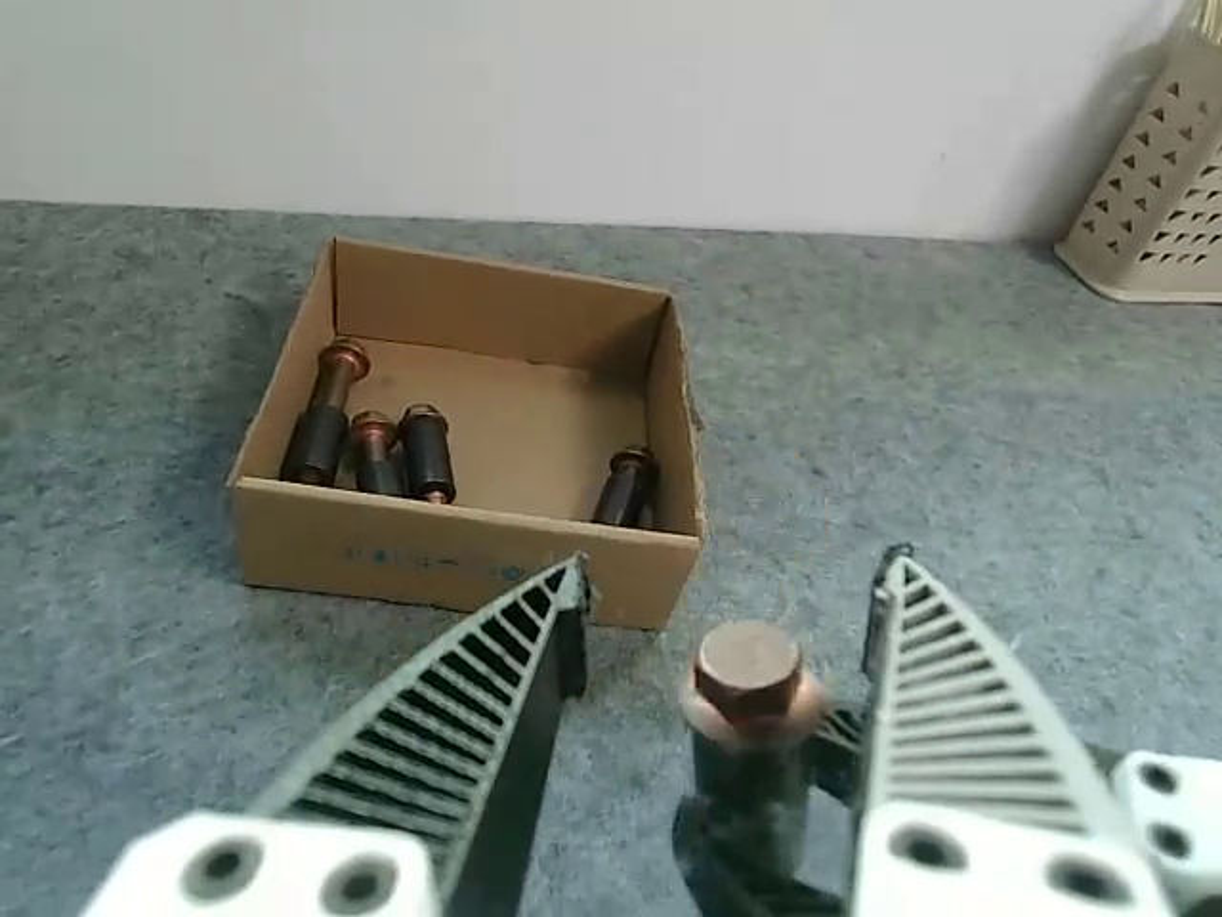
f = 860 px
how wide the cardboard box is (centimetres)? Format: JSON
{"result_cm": 15.5}
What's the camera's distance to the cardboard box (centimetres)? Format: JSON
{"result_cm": 41.4}
